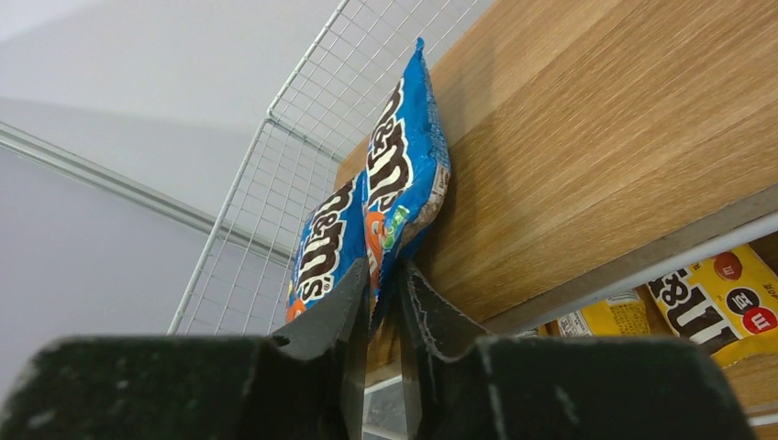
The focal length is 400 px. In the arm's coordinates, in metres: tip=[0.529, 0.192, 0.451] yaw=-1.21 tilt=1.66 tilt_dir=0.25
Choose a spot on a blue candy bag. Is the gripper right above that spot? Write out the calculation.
Blue candy bag: pixel (406, 164)
Going straight down, the gripper lands at: (423, 287)
Offset right in the image: about 0.033 m, after correcting for the viewing angle (in raw pixels, the point is left of the landing spot)
Offset up in the image: about 0.014 m
Image right, in the arm's axes = (cos(yaw), sin(yaw)) = (cos(-1.21), sin(-1.21)) = (0.353, -0.936)
Image up, in the arm's axes = (-sin(yaw), cos(yaw)) = (0.936, 0.353)
Move = offset right * image right + offset up * image up = 0.033 * (0.353, -0.936) + 0.014 * (0.936, 0.353) = (0.025, -0.026) m
New position = tip + move = (0.529, 0.192) + (0.025, -0.026) = (0.554, 0.166) m
Distance to move = sqrt(0.025^2 + (-0.026)^2) = 0.036 m
Lined up (within 0.02 m)? 0.036 >= 0.02, so no
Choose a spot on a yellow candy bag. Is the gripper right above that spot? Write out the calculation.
Yellow candy bag: pixel (716, 297)
Going straight down, the gripper lands at: (423, 287)
Offset right in the image: about 0.069 m
Offset up in the image: about 0.018 m, after correcting for the viewing angle (in raw pixels, the point is below the landing spot)
Image right, in the arm's axes = (cos(yaw), sin(yaw)) = (cos(-1.21), sin(-1.21)) = (0.353, -0.936)
Image up, in the arm's axes = (-sin(yaw), cos(yaw)) = (0.936, 0.353)
Move = offset right * image right + offset up * image up = 0.069 * (0.353, -0.936) + 0.018 * (0.936, 0.353) = (0.041, -0.058) m
New position = tip + move = (0.529, 0.192) + (0.041, -0.058) = (0.570, 0.134) m
Distance to move = sqrt(0.041^2 + (-0.058)^2) = 0.071 m
Lined up (within 0.02 m)? 0.071 >= 0.02, so no
